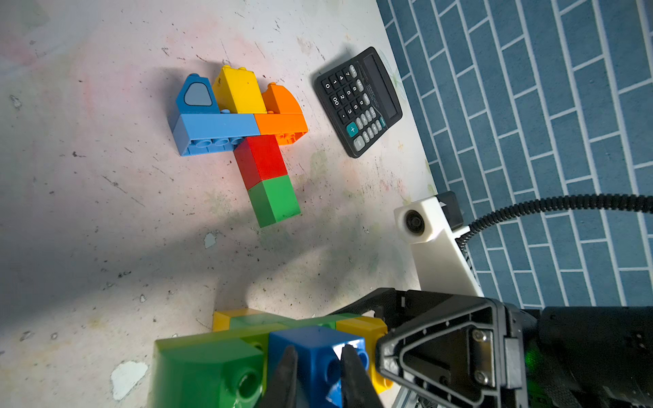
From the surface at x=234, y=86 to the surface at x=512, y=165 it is 59 cm.
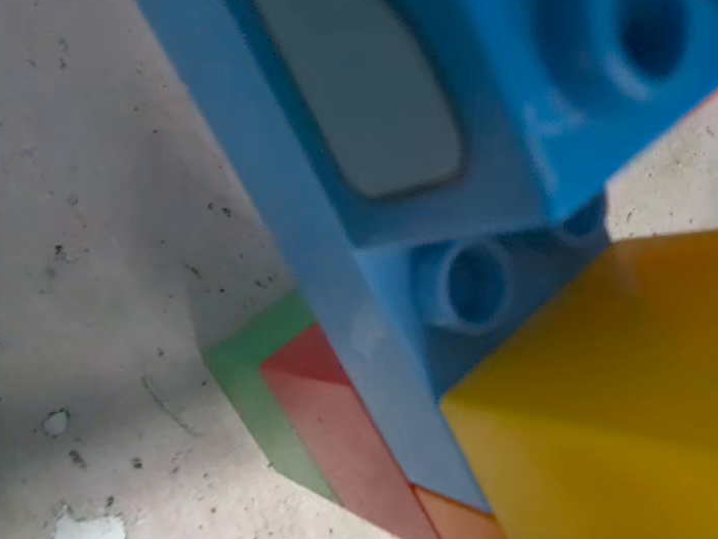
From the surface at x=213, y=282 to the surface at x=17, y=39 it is 6 cm.
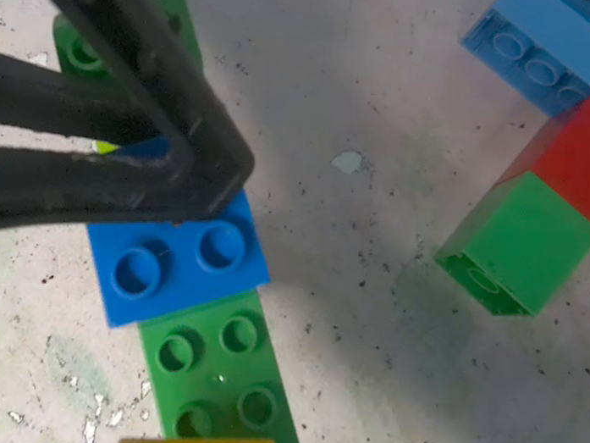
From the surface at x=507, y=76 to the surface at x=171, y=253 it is 21 cm.
